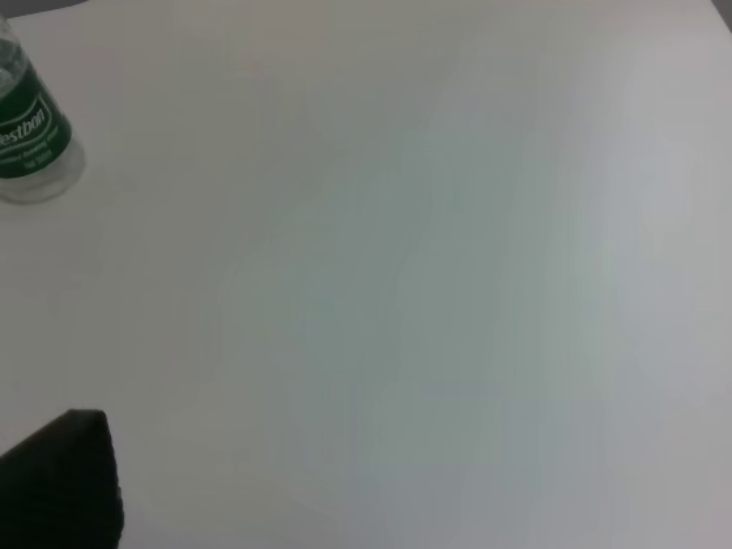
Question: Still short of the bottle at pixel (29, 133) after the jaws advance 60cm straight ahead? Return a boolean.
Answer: false

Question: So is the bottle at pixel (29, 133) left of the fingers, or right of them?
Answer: Left!

